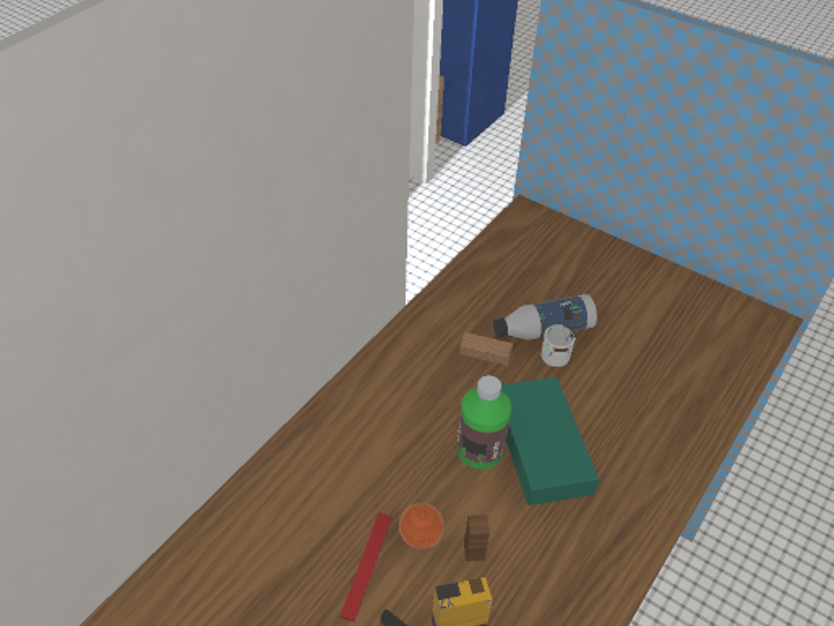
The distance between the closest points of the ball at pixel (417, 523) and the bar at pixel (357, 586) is 22mm.
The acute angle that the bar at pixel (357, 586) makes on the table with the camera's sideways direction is 74 degrees.
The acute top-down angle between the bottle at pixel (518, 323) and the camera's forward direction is 72 degrees.
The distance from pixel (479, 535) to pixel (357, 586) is 164mm.
